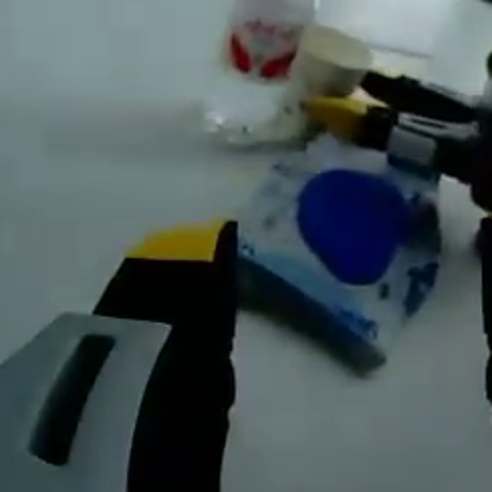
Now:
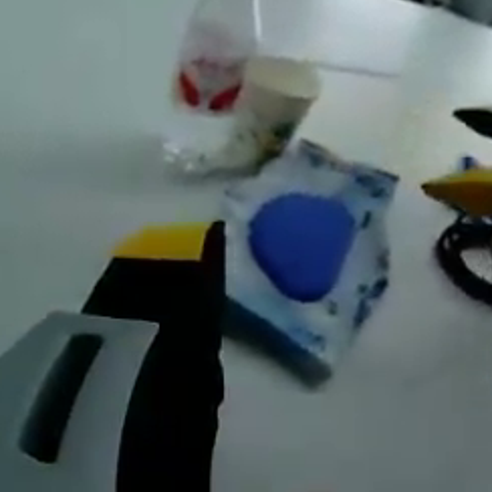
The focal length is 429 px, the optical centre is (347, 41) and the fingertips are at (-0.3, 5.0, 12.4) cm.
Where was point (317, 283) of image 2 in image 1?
[367, 265]
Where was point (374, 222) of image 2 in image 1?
[423, 204]
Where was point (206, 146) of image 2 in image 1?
[252, 117]
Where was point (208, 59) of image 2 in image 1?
[264, 22]
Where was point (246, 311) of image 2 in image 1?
[296, 292]
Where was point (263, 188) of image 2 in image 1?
[310, 164]
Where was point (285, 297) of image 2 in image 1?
[335, 279]
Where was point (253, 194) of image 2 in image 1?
[299, 169]
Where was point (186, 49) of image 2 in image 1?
[238, 12]
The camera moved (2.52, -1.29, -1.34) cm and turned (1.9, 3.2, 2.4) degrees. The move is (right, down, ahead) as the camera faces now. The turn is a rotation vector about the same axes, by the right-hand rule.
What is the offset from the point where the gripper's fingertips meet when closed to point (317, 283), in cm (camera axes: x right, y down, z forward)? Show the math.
Same point in image 1: (367, 265)
Lens distortion: too large to triangulate
Depth by eye ≈ 25.1 cm
Right of the camera ≈ -2.0 cm
Down from the camera ≈ 16.0 cm
From the fingertips = (right, down, depth) - fingertips = (-2.0, 16.0, 25.1) - (-0.3, 5.0, 12.4) = (-1.7, 11.0, 12.7) cm
Between the fingers? no
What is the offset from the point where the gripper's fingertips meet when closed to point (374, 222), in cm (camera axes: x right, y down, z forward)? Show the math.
Same point in image 1: (423, 204)
Lens distortion: too large to triangulate
Depth by eye ≈ 33.9 cm
Right of the camera ≈ 2.2 cm
Down from the camera ≈ 15.3 cm
From the fingertips = (right, down, depth) - fingertips = (2.2, 15.3, 33.9) - (-0.3, 5.0, 12.4) = (2.5, 10.3, 21.5) cm
Between the fingers? no
